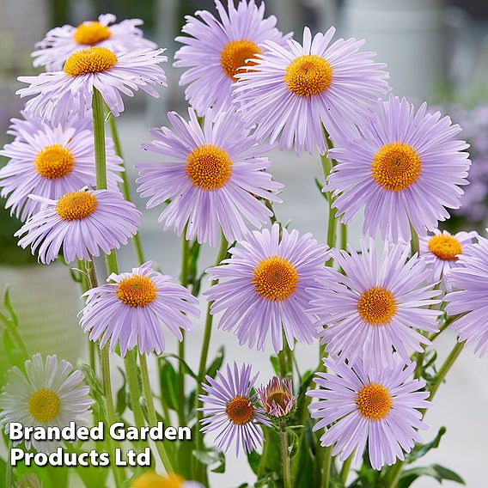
**Question:** Distance of the yellow flower center near <89, 61> from the lens (centimeters)?
**Answer:** Close to 45.8 cm.

**Question:** Camera distance of the point at <263, 77> (centimeters)?
**Answer:** I'd estimate 46.1 cm.

**Question:** Calculate the distance from the point at <291, 119> to the yellow flower center near <89, 61>. (in centimeters)
**Answer:** Best guess: 7.3 cm.

**Question:** Give me the depth of the point at <40, 416>. (in centimeters)
**Answer:** It's 46.5 cm away.

**Question:** the depth at the point at <291, 119> (centimeters)?
**Answer:** Close to 45.2 cm.

**Question:** How far away from the viewer does the point at <373, 188> sit (centimeters)?
**Answer:** The depth is 44.7 cm.

